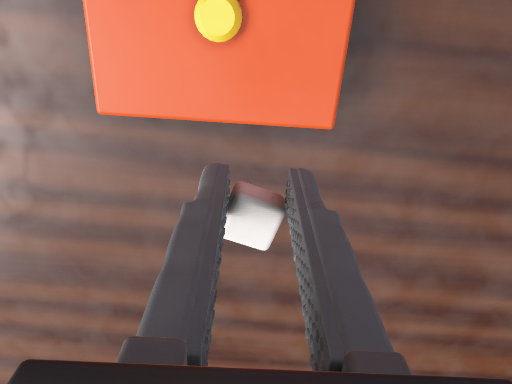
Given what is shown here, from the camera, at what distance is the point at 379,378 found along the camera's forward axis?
6.0cm

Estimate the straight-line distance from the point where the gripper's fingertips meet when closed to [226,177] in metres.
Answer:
0.02

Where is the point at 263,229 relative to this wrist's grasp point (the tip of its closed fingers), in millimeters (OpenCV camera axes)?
(2, 20, -8)

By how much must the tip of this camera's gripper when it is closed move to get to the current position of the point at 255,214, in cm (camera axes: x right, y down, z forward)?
(-0.1, 1.4, -1.1)

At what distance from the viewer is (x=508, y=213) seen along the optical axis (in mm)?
327

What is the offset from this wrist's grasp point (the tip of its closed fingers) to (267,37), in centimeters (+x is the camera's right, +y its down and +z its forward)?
(0.6, -8.9, 5.7)

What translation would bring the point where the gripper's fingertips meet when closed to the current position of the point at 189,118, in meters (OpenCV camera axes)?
(-0.045, -0.045, 0.080)

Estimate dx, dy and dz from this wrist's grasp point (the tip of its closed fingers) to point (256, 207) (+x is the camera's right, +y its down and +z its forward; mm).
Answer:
(-1, 11, -13)

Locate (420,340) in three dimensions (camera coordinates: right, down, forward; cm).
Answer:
(17.6, 15.9, 39.8)

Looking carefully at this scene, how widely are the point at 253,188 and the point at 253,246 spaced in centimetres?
2.6

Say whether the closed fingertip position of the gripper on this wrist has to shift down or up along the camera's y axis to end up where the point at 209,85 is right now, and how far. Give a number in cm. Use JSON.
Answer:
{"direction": "up", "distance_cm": 6.4}

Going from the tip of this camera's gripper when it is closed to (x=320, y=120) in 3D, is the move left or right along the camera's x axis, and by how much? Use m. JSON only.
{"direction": "right", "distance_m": 0.042}

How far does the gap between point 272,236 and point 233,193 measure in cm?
2.6

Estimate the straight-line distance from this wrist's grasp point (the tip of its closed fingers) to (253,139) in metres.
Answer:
0.13

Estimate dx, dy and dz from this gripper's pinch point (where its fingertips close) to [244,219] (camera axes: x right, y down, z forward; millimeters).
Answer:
(-6, 16, -10)

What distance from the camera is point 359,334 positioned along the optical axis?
0.08 metres

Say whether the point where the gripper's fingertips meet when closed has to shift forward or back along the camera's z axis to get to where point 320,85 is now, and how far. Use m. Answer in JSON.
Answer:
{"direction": "forward", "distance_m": 0.070}

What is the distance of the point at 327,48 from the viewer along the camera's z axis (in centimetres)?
22.8

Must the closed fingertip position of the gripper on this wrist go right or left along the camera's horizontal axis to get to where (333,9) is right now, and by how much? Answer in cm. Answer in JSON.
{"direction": "right", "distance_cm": 4.5}

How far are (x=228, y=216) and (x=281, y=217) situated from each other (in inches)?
0.89
